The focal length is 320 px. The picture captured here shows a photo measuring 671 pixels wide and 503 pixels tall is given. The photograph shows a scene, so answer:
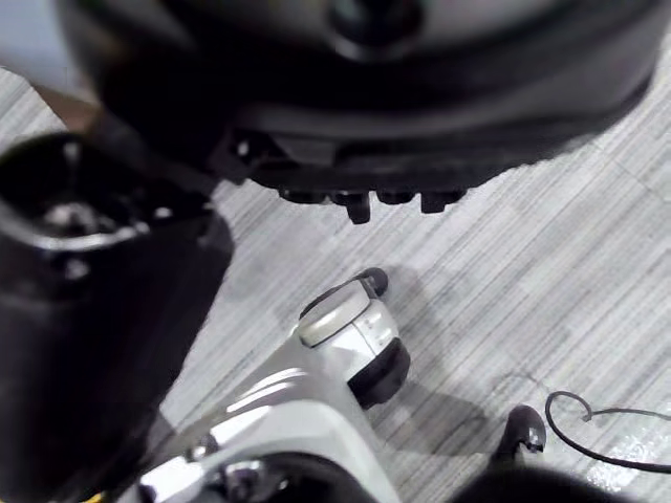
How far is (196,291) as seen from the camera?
67 millimetres

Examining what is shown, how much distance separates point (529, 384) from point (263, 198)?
64.0cm

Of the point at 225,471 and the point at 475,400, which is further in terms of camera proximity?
the point at 475,400

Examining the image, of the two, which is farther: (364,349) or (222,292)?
(222,292)

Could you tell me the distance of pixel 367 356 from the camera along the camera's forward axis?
315 mm

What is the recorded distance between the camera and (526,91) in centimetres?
4.7

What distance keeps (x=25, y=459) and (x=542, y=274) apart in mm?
696

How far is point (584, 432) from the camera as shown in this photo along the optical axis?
0.56 metres

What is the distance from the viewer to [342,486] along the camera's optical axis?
0.13 meters

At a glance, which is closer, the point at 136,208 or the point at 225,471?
the point at 136,208

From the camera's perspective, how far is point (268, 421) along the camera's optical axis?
0.513ft

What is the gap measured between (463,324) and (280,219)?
427mm

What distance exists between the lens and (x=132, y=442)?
0.324ft

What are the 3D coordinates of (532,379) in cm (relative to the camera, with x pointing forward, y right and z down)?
(59.4, 35.6, 23.1)

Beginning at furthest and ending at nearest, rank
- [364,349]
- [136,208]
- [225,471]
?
[364,349], [225,471], [136,208]

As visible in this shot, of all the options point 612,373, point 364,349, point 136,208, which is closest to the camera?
point 136,208

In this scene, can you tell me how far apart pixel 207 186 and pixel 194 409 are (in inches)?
30.02

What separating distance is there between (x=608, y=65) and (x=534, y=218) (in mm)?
648

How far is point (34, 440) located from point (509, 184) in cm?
69.7

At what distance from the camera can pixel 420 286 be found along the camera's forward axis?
2.063 feet

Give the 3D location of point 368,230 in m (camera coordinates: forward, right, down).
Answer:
(0.648, 0.055, -0.054)

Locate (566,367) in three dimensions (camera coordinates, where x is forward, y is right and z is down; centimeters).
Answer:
(58.7, 41.7, 20.5)

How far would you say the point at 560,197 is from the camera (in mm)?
602
